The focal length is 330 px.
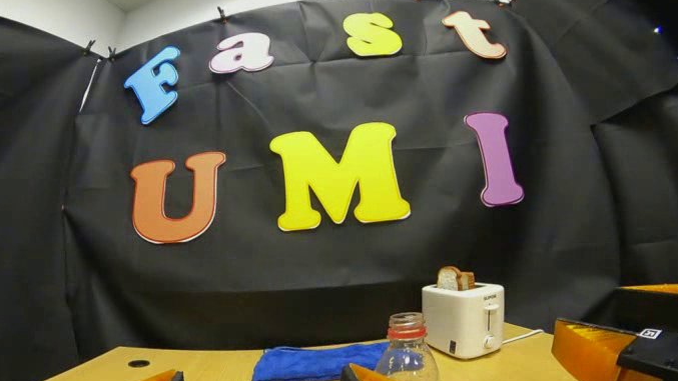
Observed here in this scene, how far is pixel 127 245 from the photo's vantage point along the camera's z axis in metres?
0.754

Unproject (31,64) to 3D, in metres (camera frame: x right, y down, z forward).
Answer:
(-1.025, -0.613, 0.661)

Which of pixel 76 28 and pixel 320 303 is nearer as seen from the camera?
pixel 320 303

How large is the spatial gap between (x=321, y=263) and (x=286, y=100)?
56.9cm

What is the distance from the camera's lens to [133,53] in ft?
3.499

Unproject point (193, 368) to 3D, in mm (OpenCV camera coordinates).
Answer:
(-294, 426, 524)

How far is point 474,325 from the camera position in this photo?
51.6cm

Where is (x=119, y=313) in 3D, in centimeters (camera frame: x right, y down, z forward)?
(-62.5, 39.2, 69.7)

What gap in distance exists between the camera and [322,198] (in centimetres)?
82.5

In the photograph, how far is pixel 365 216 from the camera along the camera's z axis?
80.5 cm

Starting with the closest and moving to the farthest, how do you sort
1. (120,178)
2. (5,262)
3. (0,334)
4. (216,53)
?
(0,334)
(5,262)
(120,178)
(216,53)

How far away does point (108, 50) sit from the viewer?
116.9 centimetres

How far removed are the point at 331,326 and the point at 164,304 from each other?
45.1 centimetres

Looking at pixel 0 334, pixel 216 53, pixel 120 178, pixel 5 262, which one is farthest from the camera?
pixel 216 53

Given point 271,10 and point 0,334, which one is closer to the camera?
point 0,334

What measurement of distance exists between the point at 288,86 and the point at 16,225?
96.4cm

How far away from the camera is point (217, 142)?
91.4 centimetres

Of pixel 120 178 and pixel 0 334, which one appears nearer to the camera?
pixel 0 334

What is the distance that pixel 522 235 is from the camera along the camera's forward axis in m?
0.805

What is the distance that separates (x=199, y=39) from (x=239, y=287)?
3.619 feet

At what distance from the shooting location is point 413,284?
29.32 inches

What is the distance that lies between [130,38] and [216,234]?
1.349 m

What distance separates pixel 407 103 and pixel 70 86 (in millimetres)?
1223
